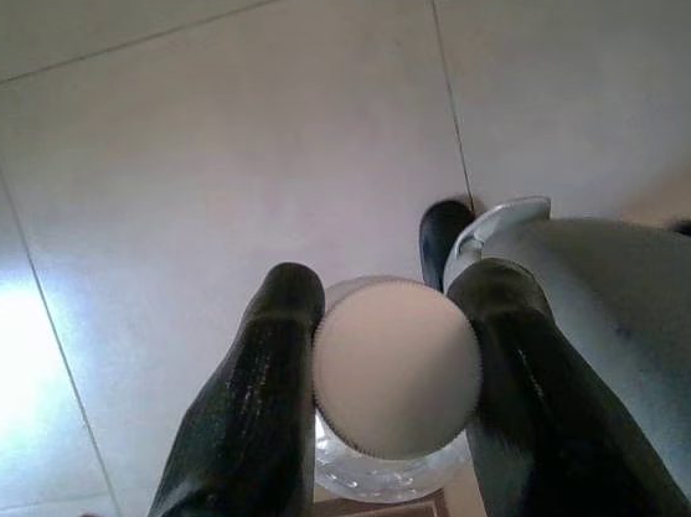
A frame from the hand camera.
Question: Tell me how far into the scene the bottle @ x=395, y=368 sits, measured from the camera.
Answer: 7.8 cm.

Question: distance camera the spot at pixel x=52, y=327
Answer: 66.6 cm.

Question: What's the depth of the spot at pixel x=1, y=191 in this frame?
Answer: 63.5 cm.

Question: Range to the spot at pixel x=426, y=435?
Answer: 7.6 cm.

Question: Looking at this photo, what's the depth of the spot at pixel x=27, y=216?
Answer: 64.0 cm.

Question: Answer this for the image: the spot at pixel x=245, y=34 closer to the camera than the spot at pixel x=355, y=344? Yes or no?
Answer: No.

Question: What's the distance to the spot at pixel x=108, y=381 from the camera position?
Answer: 67.1 cm.

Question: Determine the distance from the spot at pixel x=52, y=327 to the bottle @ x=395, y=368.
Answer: 71.5 cm.

